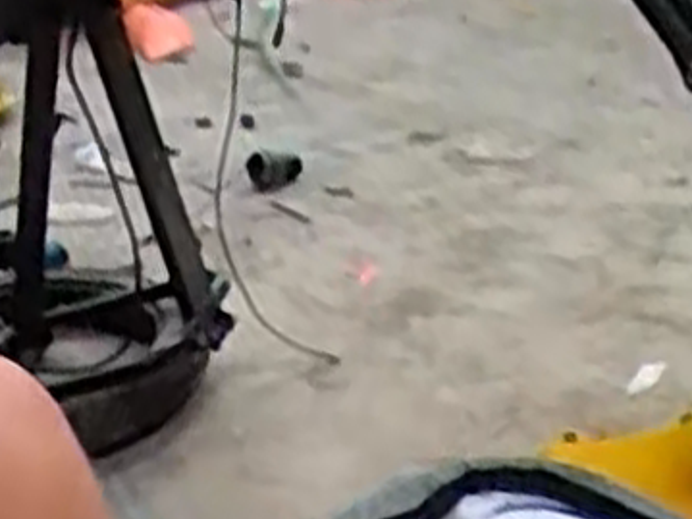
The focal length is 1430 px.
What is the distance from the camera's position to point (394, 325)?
1.402m

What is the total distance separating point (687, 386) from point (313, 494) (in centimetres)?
35.7

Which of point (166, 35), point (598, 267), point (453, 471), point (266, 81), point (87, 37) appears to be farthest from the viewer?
point (166, 35)

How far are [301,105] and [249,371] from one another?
26.30 inches

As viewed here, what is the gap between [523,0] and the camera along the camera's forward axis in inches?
89.54

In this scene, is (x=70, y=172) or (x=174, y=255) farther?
(x=70, y=172)

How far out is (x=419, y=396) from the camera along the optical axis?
130.6 cm

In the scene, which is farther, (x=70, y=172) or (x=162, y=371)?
(x=70, y=172)

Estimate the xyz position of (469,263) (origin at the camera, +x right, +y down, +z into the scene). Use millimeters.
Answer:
(131, 4, 1509)

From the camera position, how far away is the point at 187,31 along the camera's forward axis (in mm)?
2212

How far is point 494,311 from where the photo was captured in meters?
1.401

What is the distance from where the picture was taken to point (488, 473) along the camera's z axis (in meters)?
1.001

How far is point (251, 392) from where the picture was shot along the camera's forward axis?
133.7 centimetres

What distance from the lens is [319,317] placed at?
4.797 feet

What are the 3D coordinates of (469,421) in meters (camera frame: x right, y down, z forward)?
(0.110, 0.145, 1.270)

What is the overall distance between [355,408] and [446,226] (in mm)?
371

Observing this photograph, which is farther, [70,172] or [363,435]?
[70,172]

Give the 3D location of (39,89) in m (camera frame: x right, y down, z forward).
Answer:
(-0.283, -0.156, 1.330)

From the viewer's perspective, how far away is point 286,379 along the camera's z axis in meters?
1.338

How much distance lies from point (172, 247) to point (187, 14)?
41.31 inches

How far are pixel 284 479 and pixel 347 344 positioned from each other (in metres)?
0.206

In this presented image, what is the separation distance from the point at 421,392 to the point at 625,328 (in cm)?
22.4

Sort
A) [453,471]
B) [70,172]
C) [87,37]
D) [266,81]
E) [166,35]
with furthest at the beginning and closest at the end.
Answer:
[166,35]
[266,81]
[70,172]
[87,37]
[453,471]
